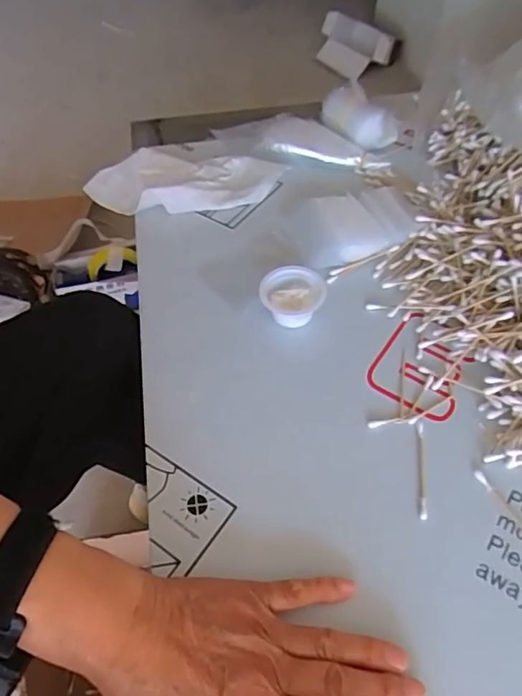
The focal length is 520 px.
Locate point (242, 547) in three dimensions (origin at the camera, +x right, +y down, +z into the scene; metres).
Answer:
(-0.012, 0.130, 0.342)

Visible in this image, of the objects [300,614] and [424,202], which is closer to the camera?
[300,614]

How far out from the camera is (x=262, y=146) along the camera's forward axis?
0.567 meters

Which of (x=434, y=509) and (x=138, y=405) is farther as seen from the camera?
(x=138, y=405)

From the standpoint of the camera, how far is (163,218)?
0.533 metres

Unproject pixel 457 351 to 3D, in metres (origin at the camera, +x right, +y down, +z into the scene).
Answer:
(0.157, 0.003, 0.420)

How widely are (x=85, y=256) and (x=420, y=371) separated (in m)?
0.786

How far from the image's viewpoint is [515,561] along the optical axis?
33.1cm

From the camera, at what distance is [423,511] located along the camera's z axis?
1.144 feet

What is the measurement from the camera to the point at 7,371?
1.328 ft

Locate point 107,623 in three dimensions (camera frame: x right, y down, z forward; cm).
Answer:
(-7.5, 13.5, 25.8)

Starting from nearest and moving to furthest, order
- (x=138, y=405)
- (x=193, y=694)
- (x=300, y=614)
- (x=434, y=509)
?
(x=193, y=694), (x=300, y=614), (x=434, y=509), (x=138, y=405)

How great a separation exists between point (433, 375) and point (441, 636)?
18.0 cm

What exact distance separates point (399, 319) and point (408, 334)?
0.051 ft

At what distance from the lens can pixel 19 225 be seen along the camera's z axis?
3.701 feet

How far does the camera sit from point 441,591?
0.326 meters

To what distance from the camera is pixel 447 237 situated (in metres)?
0.474

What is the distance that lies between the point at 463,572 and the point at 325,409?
146 millimetres

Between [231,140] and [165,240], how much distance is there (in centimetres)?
15.4

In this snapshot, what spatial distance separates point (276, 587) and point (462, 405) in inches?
7.57

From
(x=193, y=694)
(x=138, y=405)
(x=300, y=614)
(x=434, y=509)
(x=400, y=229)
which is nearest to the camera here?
(x=193, y=694)

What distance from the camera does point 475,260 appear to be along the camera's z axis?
434mm

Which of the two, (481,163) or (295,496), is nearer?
(295,496)
